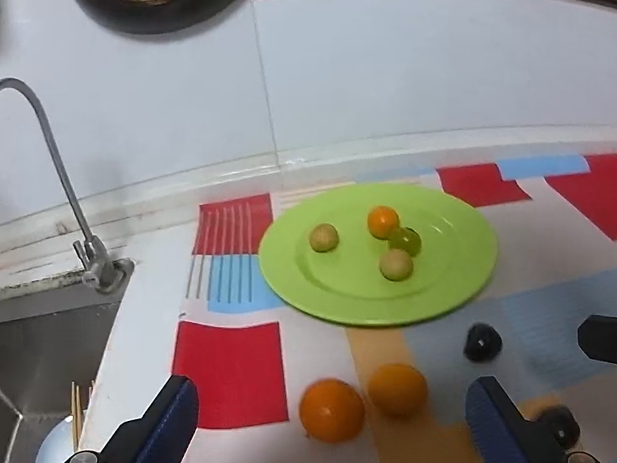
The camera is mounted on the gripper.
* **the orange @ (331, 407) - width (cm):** 3.7
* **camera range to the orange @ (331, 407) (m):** 0.213
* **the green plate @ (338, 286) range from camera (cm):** 33.7
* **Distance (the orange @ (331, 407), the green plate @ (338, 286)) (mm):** 139
